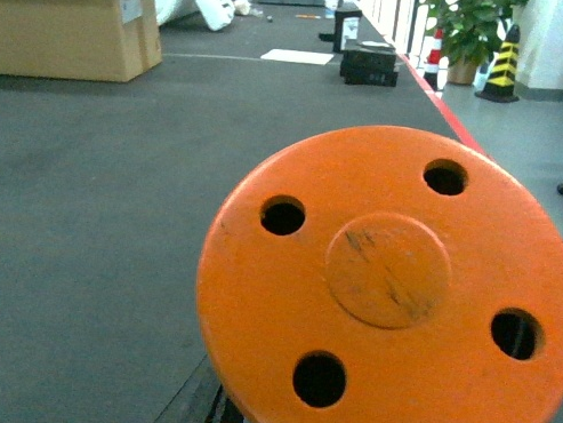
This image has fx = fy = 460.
<question>Need depth of the orange cap at pixel <389, 301> from the camera. Answer in cm. A rough figure will do.</question>
<answer>8 centimetres</answer>
<question>If you stretched a string from the orange cap at pixel <389, 301> straight to point <247, 124>, how long would it be, in cm? A rough figure will do.</question>
<answer>90 centimetres</answer>
<question>What depth does the camera see point <437, 210> at, in cm? A rough figure will do.</question>
<answer>7 centimetres</answer>
<question>i need the depth for point <295, 407>
Answer in cm. A rough figure will do.</question>
<answer>7 centimetres</answer>
<question>How much is the distance from point <41, 319> to point <437, 210>, in cm? A rough figure will do.</question>
<answer>45 centimetres</answer>
<question>Judging from the image, how far is point <117, 177> from point <376, 167>, in cm? A rough figure will do.</question>
<answer>69 centimetres</answer>
<question>Which is the more distant of point <41, 319> and point <376, 167>?</question>
<answer>Point <41, 319></answer>
<question>Nearer to camera: point <263, 58>, or point <117, 177>?</question>
<answer>Point <117, 177></answer>
